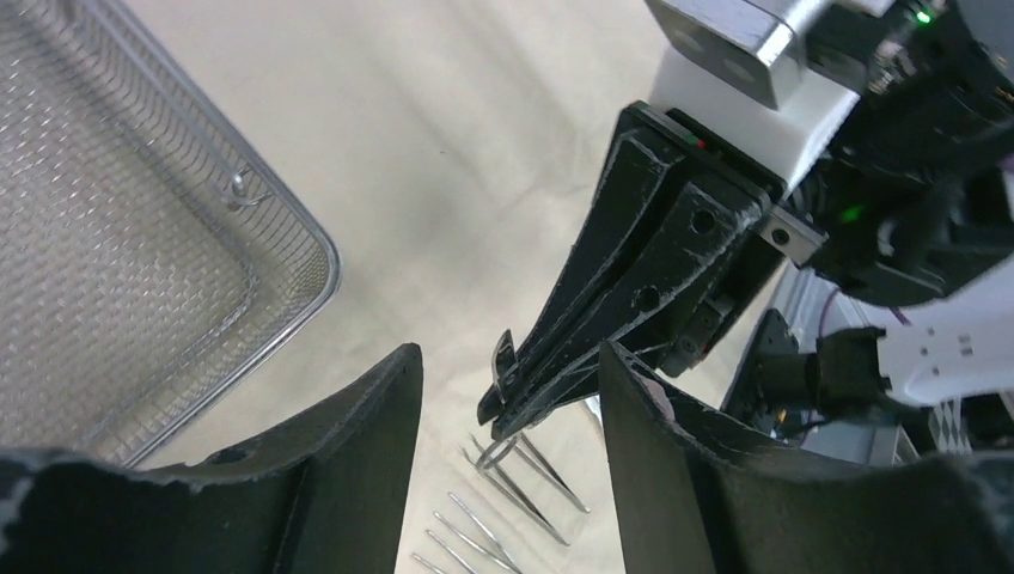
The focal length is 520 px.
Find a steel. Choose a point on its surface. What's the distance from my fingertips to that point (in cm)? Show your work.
Where the fingertips would meet: at (508, 353), depth ~ 14.9 cm
Steel: at (170, 262), depth ~ 27.2 cm
Forward = object depth - fingertip depth = 27.2 - 14.9 = 12.3 cm
Right of the fingertips ~ -18.1 cm
Down from the fingertips ~ -3.2 cm
Distance = sqrt(forward**2 + right**2 + down**2) = sqrt(12.3**2 + (-18.1)**2 + (-3.2)**2) = 22.1 cm
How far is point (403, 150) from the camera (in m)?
0.370
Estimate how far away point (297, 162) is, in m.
0.323
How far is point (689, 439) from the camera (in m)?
0.079
